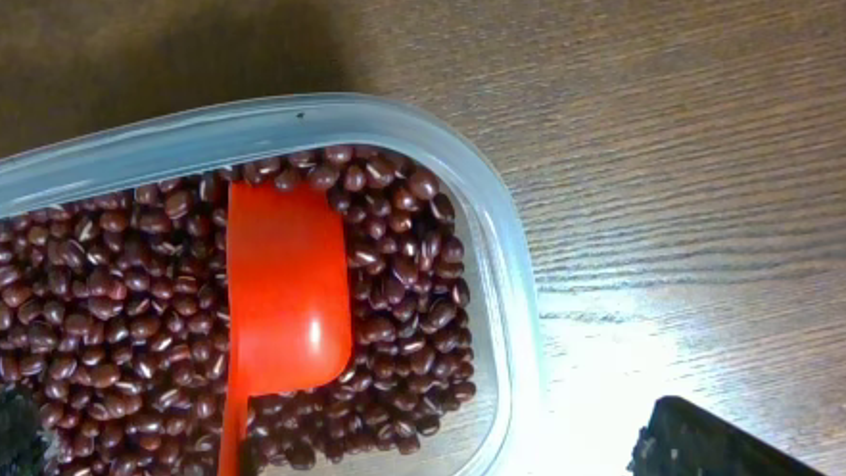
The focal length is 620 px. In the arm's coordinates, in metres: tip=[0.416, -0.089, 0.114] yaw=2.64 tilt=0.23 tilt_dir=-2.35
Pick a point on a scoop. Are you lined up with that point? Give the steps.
Scoop: pixel (288, 298)
Spot straight below the gripper: (335, 291)
Offset right in the picture ≈ -0.011 m
Offset up in the picture ≈ 0.000 m
Picture right, in the arm's axes = (cos(yaw), sin(yaw)) = (cos(2.64), sin(2.64)) = (-0.877, 0.481)
Picture up, in the arm's axes = (-sin(yaw), cos(yaw)) = (-0.481, -0.877)
Move = offset right · picture right + offset up · picture up = -0.011 · (-0.877, 0.481) + 0.000 · (-0.481, -0.877) = (0.010, -0.005) m
Goal = tip + move = (0.416, -0.089) + (0.010, -0.005) = (0.426, -0.094) m
Distance to move = √(0.010² + (-0.005)²) = 0.011 m
Lined up (within 0.02 m)? 0.011 < 0.02, so yes
